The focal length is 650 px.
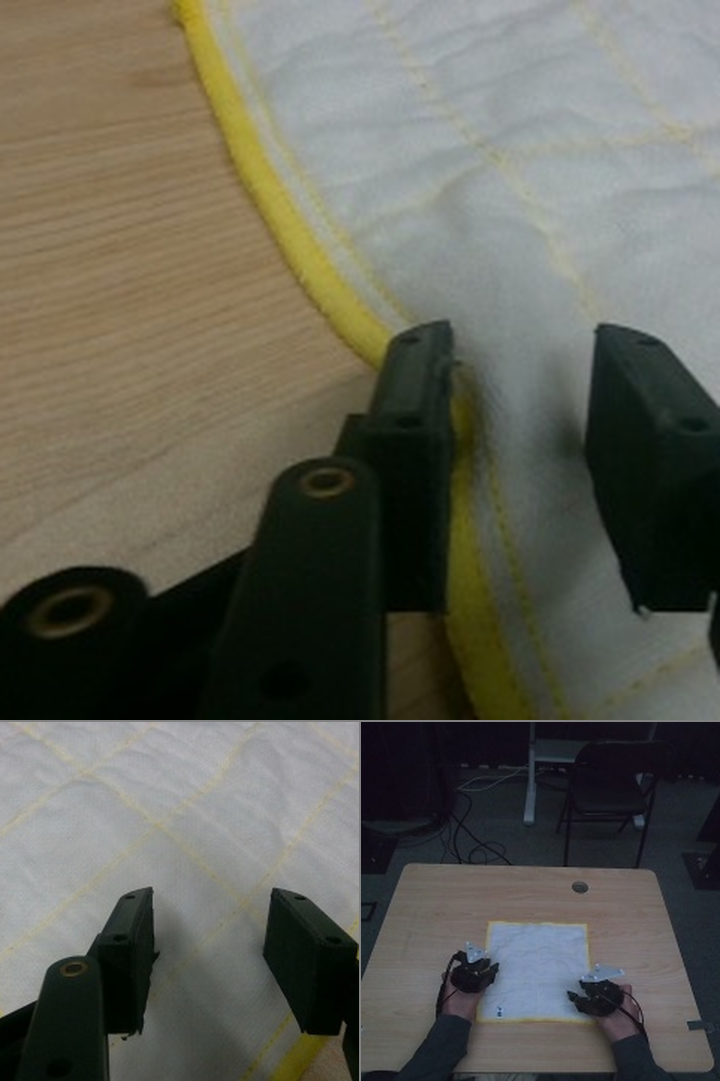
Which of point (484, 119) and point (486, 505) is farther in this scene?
point (484, 119)

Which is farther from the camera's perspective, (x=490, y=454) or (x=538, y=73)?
(x=538, y=73)

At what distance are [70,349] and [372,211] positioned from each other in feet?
0.203

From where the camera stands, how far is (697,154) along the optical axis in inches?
5.63

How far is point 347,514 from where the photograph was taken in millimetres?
65

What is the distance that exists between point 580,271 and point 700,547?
0.061 metres

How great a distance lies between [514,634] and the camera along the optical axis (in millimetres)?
84

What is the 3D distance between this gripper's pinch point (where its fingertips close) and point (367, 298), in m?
0.031

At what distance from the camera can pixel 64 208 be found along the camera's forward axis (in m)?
0.141

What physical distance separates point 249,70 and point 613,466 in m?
0.127

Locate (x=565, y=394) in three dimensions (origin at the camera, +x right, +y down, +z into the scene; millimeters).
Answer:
(33, 5, 100)

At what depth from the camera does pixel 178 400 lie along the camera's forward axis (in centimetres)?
11.7

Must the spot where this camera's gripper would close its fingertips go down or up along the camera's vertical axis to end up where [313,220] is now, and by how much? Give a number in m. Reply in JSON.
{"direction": "up", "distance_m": 0.030}

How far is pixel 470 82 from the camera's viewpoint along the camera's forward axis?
0.155 meters

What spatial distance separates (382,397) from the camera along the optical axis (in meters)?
0.082

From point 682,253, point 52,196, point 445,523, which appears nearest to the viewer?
point 445,523

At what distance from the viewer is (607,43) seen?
0.525ft

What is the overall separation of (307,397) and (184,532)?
2.9 cm

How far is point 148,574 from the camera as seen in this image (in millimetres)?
103

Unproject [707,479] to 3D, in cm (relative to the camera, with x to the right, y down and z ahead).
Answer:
(3.8, 1.3, 6.7)

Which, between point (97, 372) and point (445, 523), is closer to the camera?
point (445, 523)

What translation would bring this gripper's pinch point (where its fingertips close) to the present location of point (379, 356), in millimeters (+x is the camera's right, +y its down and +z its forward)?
(-24, -3, 8)

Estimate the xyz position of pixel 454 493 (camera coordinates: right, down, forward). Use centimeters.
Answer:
(1.4, 1.9, 9.4)

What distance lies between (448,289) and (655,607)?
0.197 ft

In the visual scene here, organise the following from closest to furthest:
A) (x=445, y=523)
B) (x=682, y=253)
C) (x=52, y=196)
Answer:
(x=445, y=523) → (x=682, y=253) → (x=52, y=196)

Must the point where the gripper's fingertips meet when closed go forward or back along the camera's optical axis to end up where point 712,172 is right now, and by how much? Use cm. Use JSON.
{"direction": "forward", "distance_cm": 3.2}

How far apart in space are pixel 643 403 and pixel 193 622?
0.176ft
